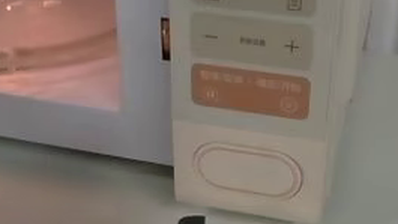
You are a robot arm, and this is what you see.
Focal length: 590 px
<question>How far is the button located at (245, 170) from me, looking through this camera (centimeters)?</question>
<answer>30.5 centimeters</answer>
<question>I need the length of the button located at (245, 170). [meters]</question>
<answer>0.058 meters</answer>
